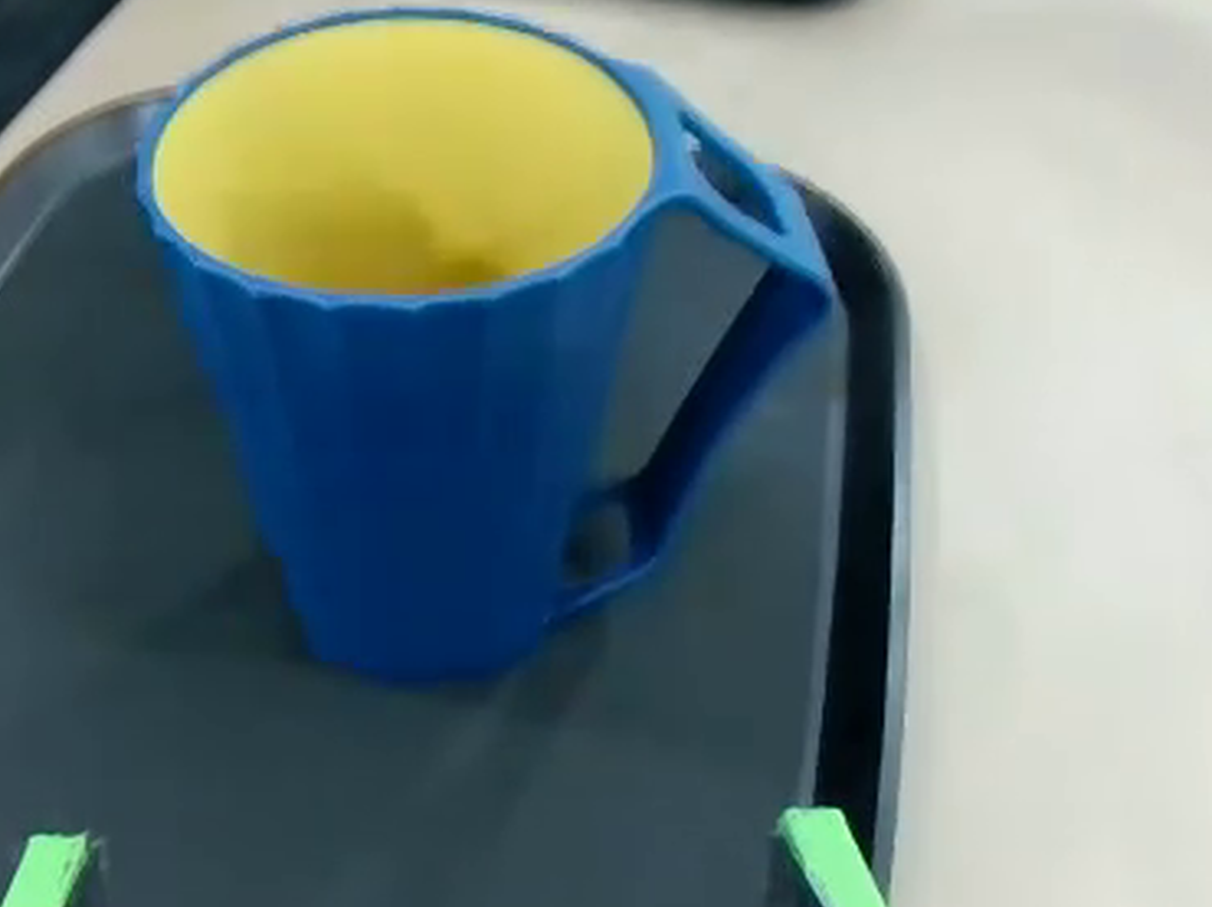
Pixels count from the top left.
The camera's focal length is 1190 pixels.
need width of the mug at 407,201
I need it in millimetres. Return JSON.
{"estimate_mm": 103}
